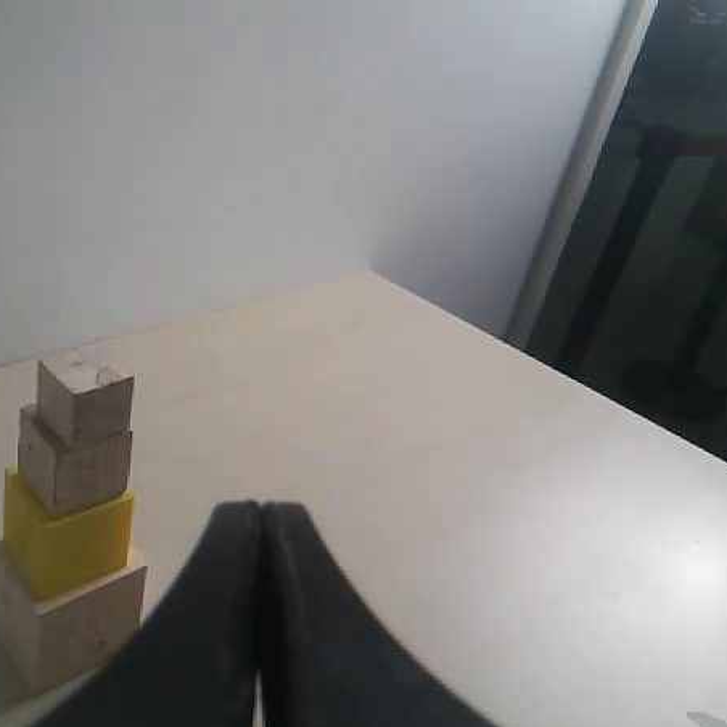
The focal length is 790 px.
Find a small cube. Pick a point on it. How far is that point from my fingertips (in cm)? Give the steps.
Where the fingertips would meet: pixel (270, 561), depth: about 12.0 cm
Small cube: pixel (86, 394), depth: about 43.1 cm
Ahead = object depth - fingertip depth = 43.1 - 12.0 = 31.1 cm
Right of the fingertips: about -9.6 cm
Down from the fingertips: about -0.8 cm
Total distance = sqrt(ahead^2 + right^2 + down^2) = sqrt(31.1^2 + (-9.6)^2 + (-0.8)^2) = 32.6 cm
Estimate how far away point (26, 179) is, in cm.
74.8
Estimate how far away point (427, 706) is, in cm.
6.8
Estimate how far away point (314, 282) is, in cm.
114.0
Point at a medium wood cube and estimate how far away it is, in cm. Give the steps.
Location: (71, 481)
Edges: (17, 459), (128, 465)
Span in pixels = sqrt((128 - 17)^2 + (465 - 459)^2) = 111 px
True span: about 6.6 cm
Depth = focal length * true span / span in pixels = 790 * 6.6 / 111 = 47.0 cm
